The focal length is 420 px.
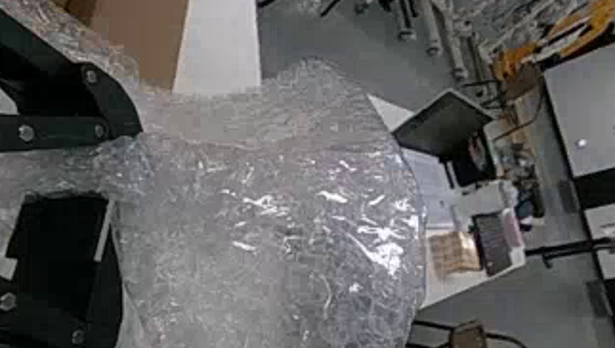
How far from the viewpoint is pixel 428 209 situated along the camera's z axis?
1.215m

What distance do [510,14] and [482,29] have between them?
1.191ft

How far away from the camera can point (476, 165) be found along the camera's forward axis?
4.693 ft

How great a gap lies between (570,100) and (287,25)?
8582 millimetres

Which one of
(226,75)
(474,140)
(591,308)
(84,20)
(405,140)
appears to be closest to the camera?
(84,20)

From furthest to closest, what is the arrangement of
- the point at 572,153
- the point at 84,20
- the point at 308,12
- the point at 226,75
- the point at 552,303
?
the point at 572,153 → the point at 552,303 → the point at 308,12 → the point at 226,75 → the point at 84,20

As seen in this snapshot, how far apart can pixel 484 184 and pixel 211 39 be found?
1.184 m

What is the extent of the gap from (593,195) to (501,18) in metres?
5.856

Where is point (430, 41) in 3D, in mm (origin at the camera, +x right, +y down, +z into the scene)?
(1162, -1250, 3850)

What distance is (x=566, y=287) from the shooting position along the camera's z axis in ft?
19.840

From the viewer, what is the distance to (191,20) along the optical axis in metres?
0.594

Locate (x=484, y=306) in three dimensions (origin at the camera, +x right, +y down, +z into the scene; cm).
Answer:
(153.5, 115.5, 346.6)

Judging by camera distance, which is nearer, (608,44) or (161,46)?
(161,46)

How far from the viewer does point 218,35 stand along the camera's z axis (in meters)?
0.623

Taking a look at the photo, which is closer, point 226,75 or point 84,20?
point 84,20

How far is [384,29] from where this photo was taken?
128.81 inches

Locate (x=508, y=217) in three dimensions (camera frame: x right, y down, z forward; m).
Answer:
(0.883, 0.189, 1.751)

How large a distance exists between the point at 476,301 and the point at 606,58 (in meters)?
7.627

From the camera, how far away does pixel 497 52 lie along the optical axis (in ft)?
19.275

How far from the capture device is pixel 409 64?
11.339ft

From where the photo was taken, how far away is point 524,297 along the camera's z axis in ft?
14.539

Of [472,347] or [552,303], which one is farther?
[552,303]

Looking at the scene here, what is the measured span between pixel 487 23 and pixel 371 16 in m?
2.547
